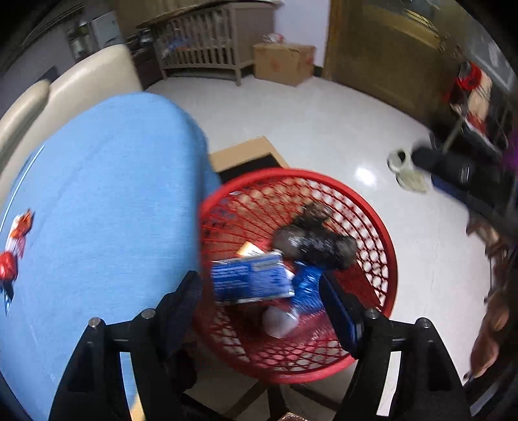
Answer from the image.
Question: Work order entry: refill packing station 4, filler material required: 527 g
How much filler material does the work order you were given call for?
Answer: The work order calls for 527 g of filler material.

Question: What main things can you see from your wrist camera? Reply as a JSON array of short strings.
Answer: ["round basket with items inside", "table with a blue top", "cardboard box", "black gripper fingers", "pale floor", "part of a person's hand"]

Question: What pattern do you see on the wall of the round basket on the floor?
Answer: It is covered in rows of small holes.

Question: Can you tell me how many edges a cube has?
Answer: A cube has 12 edges.

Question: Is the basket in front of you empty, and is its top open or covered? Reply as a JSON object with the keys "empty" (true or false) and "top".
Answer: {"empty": false, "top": "open"}

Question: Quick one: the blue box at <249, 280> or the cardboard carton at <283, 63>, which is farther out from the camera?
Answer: The cardboard carton.

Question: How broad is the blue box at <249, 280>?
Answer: ~2.2 in.

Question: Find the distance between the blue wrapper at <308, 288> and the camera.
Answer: ~9.8 in.

